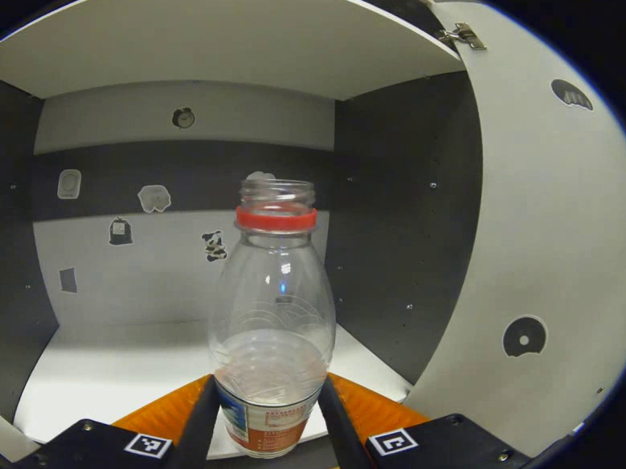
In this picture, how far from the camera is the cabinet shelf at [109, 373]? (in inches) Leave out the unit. 7.9
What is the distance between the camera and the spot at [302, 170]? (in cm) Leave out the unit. 41.1
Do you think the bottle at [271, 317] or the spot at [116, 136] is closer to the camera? bottle at [271, 317]
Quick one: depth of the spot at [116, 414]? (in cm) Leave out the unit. 14.2
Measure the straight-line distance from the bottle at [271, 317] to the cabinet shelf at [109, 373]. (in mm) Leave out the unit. 299
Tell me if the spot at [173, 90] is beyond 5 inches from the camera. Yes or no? yes
